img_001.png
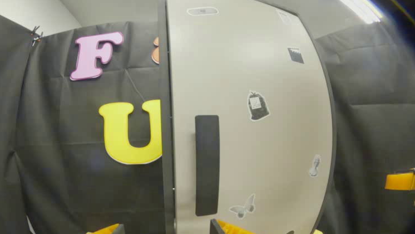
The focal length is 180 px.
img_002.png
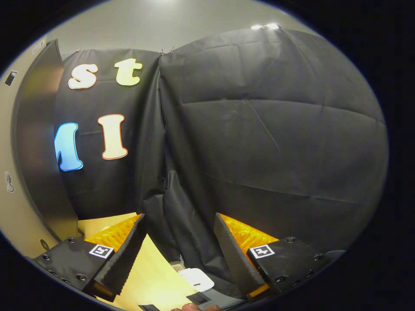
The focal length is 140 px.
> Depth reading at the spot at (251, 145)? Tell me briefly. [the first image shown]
Close to 12.3 inches.
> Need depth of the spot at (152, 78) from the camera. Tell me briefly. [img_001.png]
33.3 inches or so.
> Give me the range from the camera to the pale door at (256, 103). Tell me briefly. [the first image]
Somewhere near 12.8 inches.
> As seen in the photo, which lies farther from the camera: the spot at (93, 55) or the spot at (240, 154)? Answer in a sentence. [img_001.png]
The spot at (93, 55) is further.
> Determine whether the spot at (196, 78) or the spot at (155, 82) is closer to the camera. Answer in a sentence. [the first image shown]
The closer one is the spot at (196, 78).
